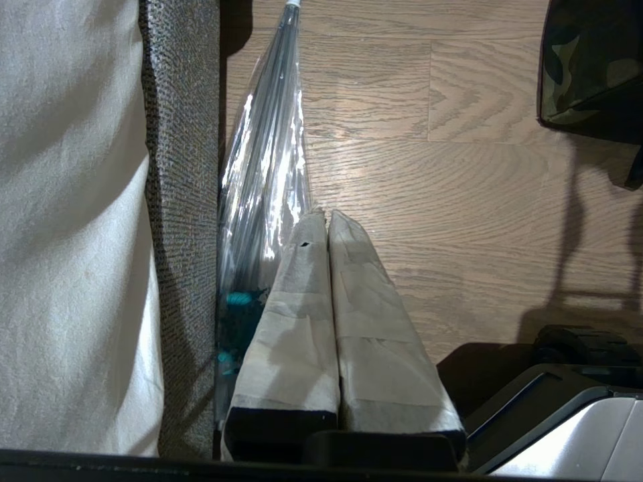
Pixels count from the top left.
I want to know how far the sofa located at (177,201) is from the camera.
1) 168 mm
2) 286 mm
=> 2)
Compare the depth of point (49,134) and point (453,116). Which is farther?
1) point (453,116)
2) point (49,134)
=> 1)
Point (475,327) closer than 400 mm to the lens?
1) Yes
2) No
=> 2)
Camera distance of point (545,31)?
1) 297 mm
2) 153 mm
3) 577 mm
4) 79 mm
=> 3)
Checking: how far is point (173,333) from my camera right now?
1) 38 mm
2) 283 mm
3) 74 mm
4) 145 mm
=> 2)
